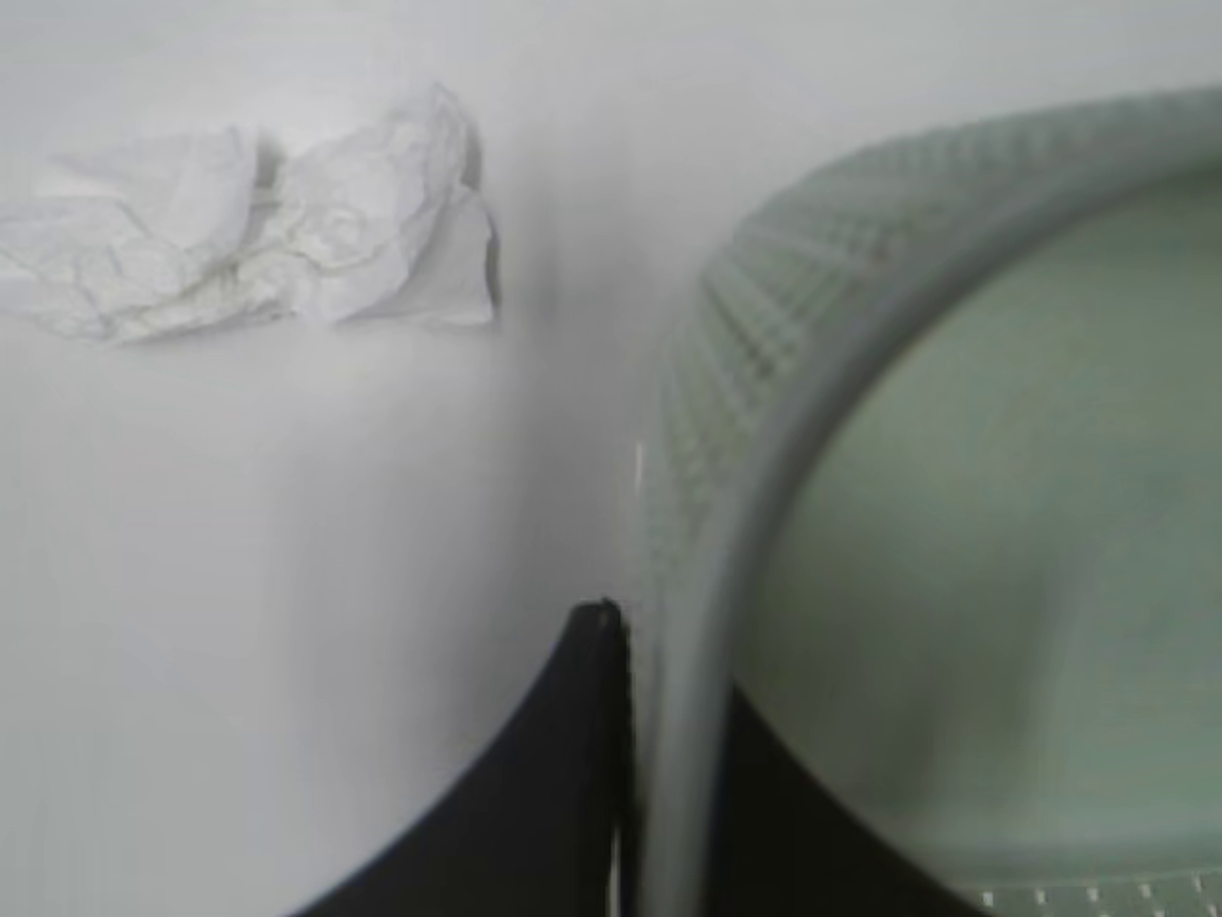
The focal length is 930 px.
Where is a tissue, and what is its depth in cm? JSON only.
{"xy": [142, 239], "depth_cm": 17.1}
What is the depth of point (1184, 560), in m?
0.17
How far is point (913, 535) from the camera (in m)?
0.16
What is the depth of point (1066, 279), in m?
0.15
